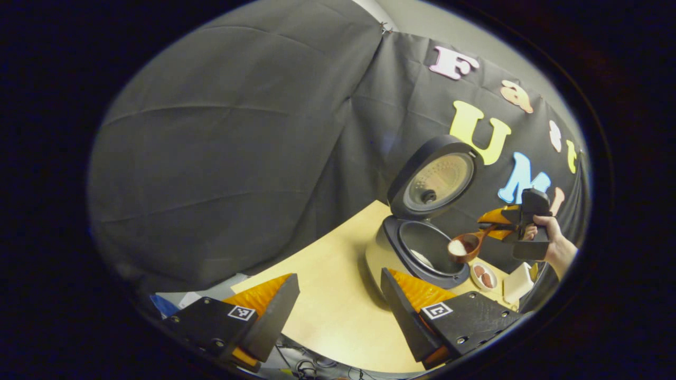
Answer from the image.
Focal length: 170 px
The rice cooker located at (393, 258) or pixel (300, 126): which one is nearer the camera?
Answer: The rice cooker located at (393, 258) is closer to the camera.
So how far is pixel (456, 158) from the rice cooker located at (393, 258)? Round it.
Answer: Roughly 30 cm.
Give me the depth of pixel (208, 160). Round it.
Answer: Its depth is about 45 cm.
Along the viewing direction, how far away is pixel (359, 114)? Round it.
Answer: It's about 84 cm away.
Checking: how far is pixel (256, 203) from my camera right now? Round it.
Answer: Approximately 72 cm.
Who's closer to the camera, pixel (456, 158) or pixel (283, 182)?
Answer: That would be pixel (456, 158).
